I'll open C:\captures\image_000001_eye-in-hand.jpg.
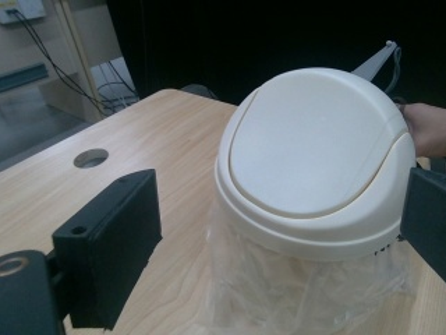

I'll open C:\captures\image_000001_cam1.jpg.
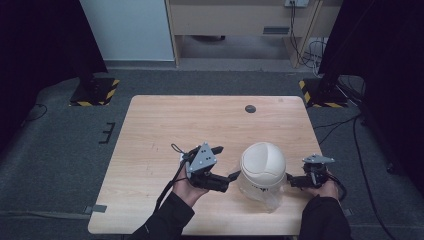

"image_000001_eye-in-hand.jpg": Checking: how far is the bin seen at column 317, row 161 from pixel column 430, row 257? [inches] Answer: 3.8 inches
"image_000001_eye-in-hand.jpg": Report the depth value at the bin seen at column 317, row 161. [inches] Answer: 6.7 inches
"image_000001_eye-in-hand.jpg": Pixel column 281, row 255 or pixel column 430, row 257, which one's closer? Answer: Pixel column 430, row 257
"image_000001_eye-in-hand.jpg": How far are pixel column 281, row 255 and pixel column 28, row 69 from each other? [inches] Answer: 60.8 inches
